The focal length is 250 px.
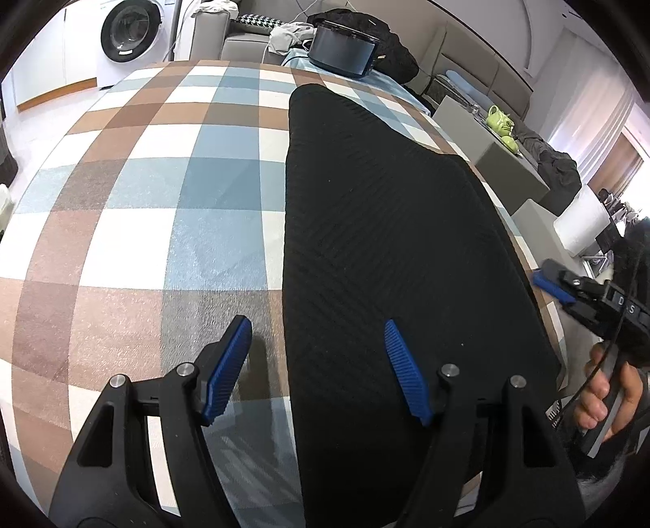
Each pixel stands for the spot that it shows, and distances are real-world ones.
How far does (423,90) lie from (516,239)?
2438 mm

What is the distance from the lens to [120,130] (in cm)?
20.3

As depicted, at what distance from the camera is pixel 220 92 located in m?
0.308

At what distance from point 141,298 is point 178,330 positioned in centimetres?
3.4

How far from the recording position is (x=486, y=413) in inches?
2.20

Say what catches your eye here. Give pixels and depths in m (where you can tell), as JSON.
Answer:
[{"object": "black garment", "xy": [390, 252]}, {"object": "tablecloth", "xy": [133, 195], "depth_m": 0.168}]

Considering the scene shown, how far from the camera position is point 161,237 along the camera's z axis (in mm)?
158

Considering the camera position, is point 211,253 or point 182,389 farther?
point 211,253

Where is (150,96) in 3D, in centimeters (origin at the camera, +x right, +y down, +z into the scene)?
(-25.8, -24.1, 26.0)

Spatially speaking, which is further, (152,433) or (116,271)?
(116,271)

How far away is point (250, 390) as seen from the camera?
12.4 centimetres

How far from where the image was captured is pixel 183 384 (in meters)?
0.063

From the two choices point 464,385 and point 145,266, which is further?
point 145,266

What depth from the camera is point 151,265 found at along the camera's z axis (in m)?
0.144

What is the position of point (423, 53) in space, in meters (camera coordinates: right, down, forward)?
(1.045, -1.968, 1.692)

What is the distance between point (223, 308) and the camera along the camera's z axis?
147mm

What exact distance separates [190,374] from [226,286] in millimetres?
92

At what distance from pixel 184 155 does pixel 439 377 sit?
0.870 feet
